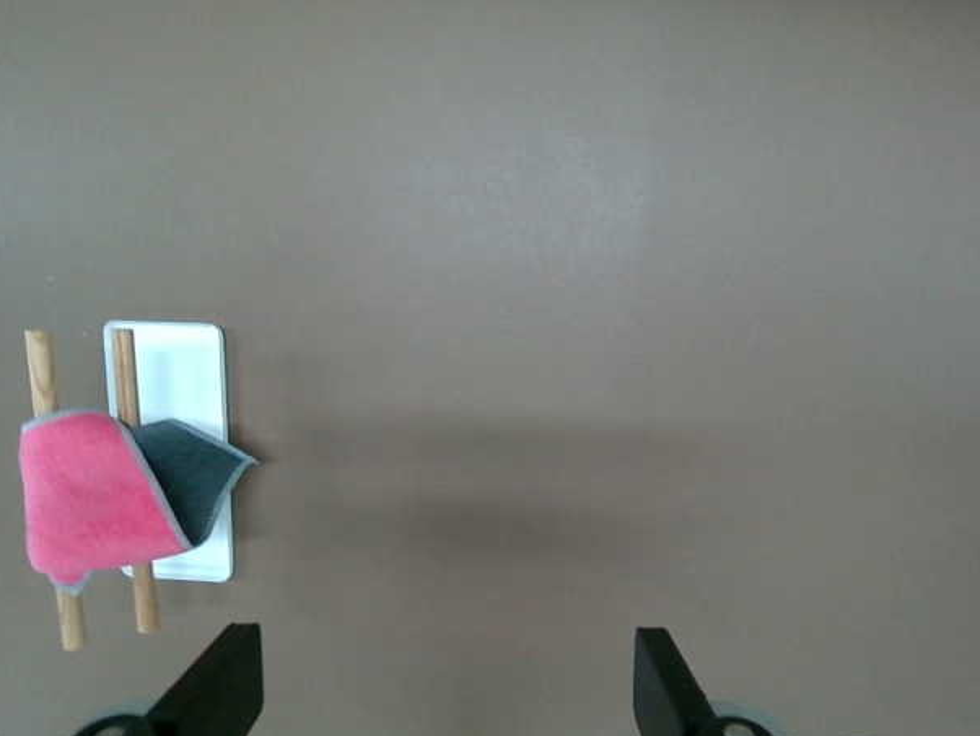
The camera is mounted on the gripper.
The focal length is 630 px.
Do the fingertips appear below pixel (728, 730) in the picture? No.
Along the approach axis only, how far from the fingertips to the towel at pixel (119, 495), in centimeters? 29.0 centimeters along the approach axis.
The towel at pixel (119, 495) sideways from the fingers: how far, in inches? Approximately 10.3 inches to the left.
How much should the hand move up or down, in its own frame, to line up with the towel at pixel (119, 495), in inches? Shift 1.4 inches down.
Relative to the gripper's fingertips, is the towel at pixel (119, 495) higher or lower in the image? In the image, the towel at pixel (119, 495) appears higher than the gripper's fingertips.
